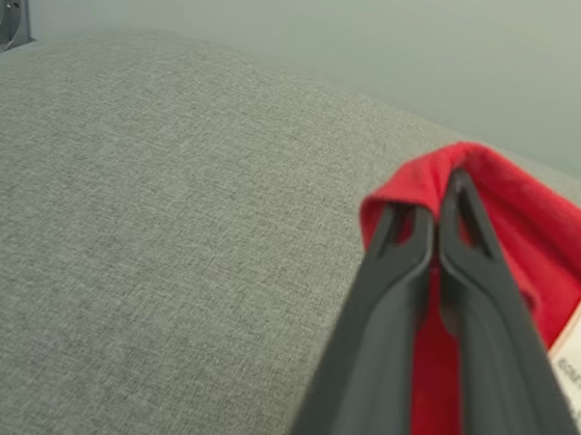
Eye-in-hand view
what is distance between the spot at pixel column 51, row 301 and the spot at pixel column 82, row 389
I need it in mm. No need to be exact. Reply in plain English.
It's about 39 millimetres.
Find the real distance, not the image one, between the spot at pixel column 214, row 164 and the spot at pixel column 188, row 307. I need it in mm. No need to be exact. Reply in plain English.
Estimated: 91 millimetres.
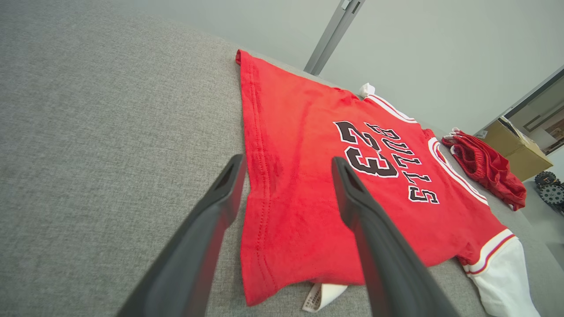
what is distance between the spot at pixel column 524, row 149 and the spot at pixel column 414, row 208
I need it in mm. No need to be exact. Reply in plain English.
It's about 1147 millimetres.
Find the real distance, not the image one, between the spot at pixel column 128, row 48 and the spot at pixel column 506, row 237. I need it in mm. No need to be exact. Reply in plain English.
Estimated: 511 millimetres.
